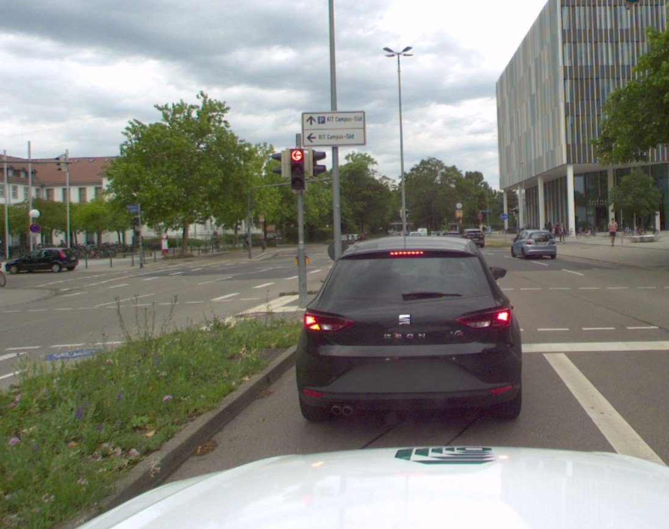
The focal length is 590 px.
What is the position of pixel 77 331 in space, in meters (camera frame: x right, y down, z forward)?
(-4.39, 1.11, 11.53)

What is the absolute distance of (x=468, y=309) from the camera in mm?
4156

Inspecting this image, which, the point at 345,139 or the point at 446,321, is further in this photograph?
the point at 345,139

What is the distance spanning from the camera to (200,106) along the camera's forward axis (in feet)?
165

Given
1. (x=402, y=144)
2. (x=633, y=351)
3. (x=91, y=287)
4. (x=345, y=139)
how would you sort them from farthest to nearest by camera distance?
(x=402, y=144)
(x=91, y=287)
(x=345, y=139)
(x=633, y=351)

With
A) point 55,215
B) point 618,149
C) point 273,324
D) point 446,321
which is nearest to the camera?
point 446,321

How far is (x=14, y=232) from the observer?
77.7 m

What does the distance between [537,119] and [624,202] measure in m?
30.5

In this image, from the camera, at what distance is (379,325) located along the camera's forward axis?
4.21 metres

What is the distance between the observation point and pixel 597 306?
10.4 meters

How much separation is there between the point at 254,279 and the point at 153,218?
2782cm

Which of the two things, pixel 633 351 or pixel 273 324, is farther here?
pixel 273 324

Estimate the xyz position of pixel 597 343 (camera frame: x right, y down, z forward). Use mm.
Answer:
(3351, 991, 7105)

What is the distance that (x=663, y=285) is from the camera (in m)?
13.9

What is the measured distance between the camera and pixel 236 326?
918cm

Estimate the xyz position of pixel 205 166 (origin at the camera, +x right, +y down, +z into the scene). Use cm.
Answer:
(-894, -714, 4476)

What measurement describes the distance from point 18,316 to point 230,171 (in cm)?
3343

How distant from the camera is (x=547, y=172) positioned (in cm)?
7304

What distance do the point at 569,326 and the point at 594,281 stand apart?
7790 millimetres

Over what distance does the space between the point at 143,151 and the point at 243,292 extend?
3254cm

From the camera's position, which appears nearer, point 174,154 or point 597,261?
point 597,261

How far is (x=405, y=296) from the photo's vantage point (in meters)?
4.17

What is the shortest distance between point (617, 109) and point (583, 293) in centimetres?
1082
